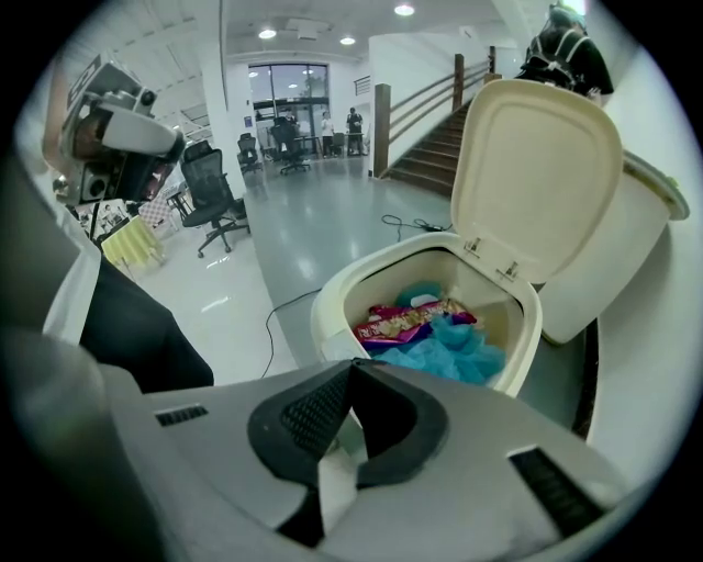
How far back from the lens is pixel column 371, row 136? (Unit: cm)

~198.2cm.

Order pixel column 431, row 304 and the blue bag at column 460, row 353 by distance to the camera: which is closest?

The blue bag at column 460, row 353.

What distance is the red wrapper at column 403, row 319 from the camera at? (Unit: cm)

~26.1cm.

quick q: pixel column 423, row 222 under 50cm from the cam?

No.

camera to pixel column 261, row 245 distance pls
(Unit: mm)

~1034mm.

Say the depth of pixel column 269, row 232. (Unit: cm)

~116.3cm.

